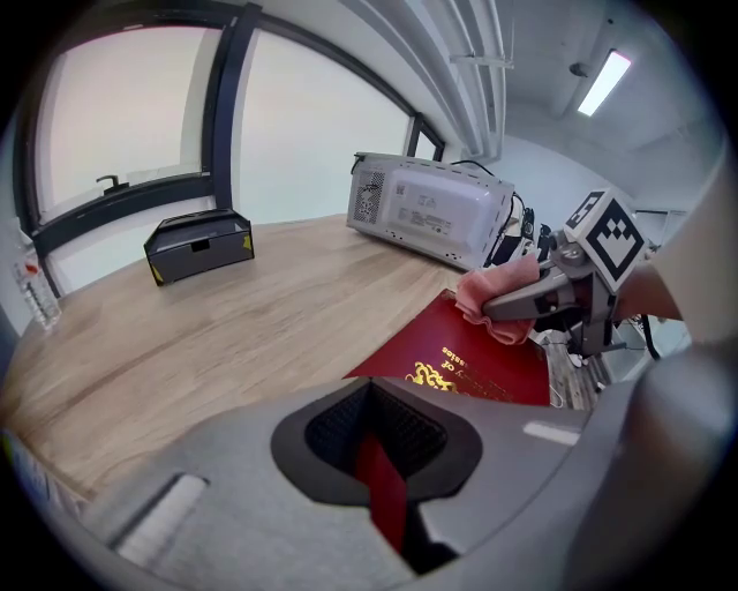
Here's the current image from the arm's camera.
line length the surface at x=283, y=274 to the surface at x=263, y=148	89.0 cm
less depth (the surface at x=472, y=343 vs the surface at x=263, y=148)	The surface at x=472, y=343
the surface at x=349, y=163 range from camera	114.3 cm
the surface at x=413, y=142/the surface at x=283, y=274 farther from lens	The surface at x=413, y=142
estimated depth of the surface at x=450, y=350	15.1 cm
